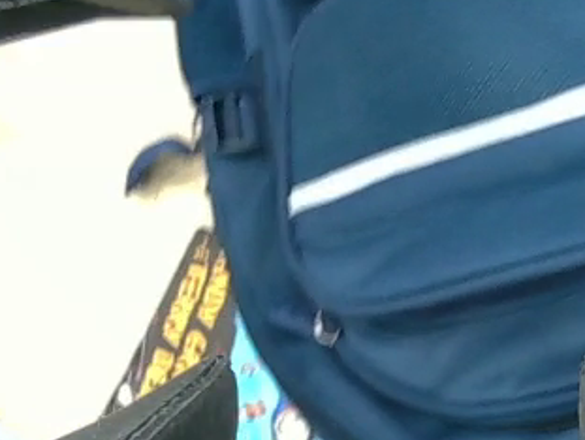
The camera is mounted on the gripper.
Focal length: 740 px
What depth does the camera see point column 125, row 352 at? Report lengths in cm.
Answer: 40.7 cm
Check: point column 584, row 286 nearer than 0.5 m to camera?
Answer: Yep
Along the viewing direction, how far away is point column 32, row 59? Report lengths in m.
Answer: 0.500 m
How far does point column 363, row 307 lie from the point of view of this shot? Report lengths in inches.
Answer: 9.8 in
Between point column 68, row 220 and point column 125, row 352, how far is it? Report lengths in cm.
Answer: 9.1 cm
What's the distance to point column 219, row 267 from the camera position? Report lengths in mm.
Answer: 376 mm
